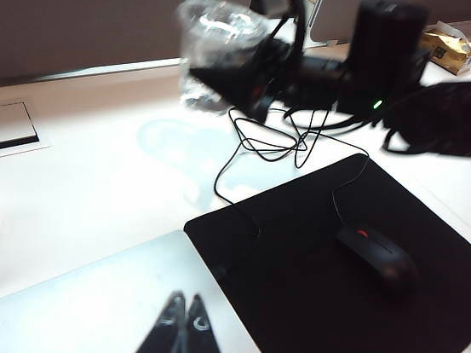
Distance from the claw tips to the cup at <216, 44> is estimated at 323 millimeters.
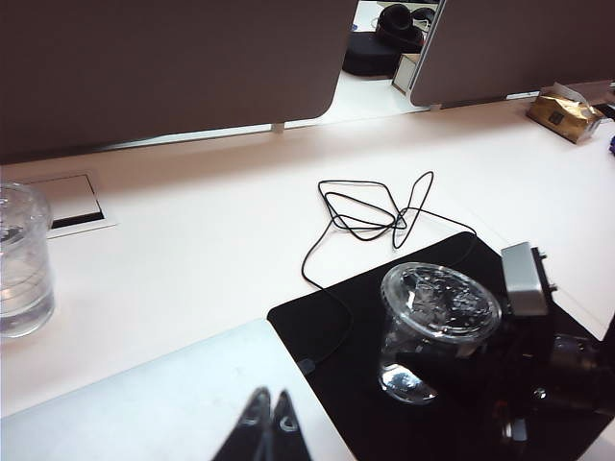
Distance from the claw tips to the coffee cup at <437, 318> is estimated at 283 millimeters.
